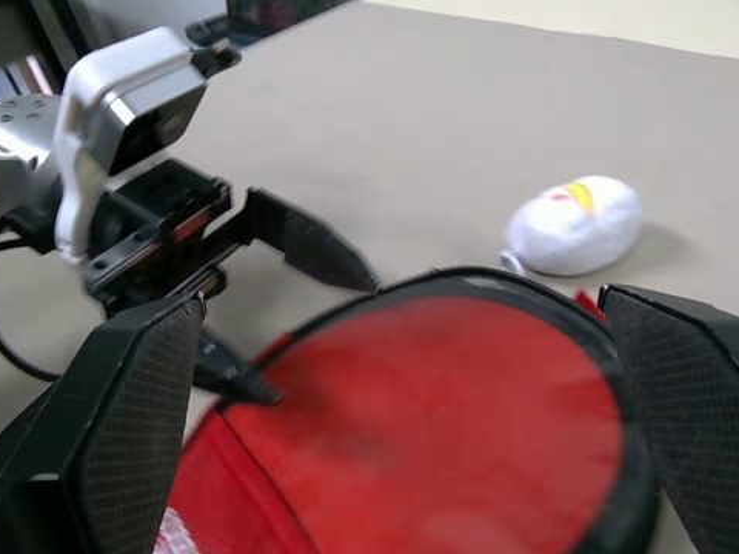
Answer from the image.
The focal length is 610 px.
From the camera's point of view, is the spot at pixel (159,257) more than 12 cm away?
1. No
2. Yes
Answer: 2
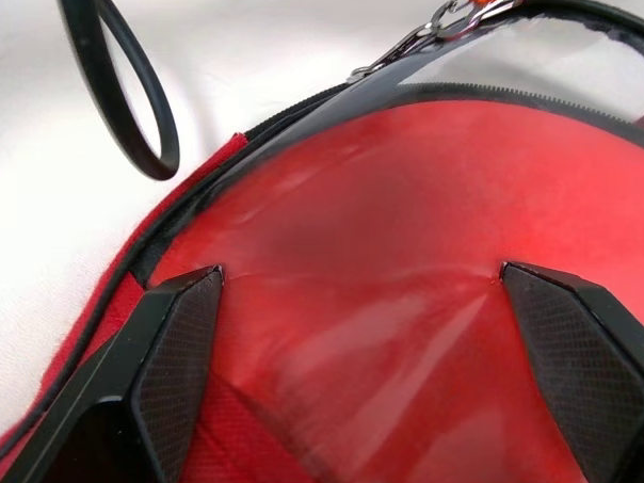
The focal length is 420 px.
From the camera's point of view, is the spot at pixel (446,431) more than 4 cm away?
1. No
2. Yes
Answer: 2
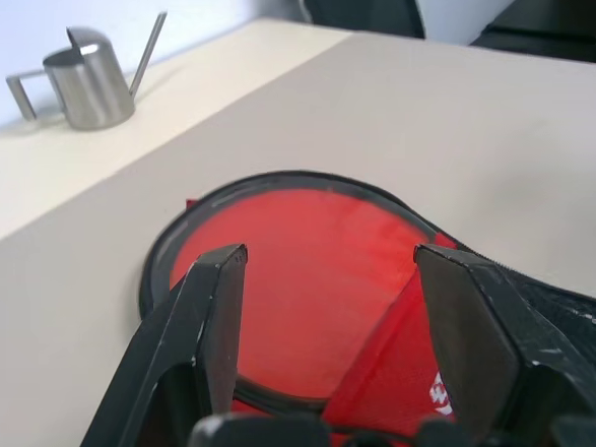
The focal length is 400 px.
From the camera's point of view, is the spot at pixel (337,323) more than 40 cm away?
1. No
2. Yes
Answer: 1
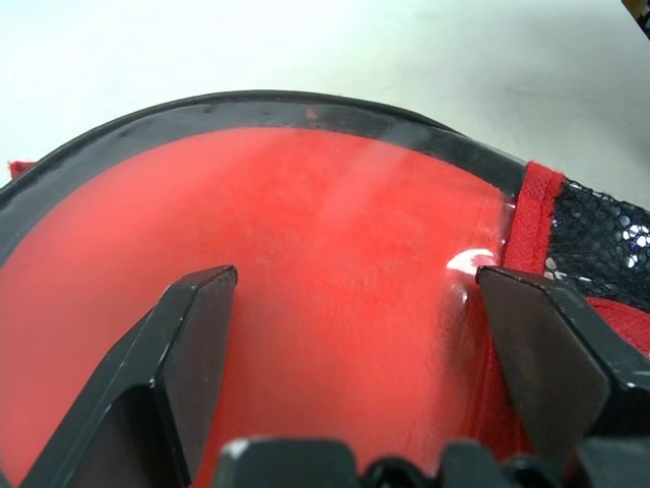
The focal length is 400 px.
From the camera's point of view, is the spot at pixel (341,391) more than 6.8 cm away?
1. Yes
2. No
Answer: 1
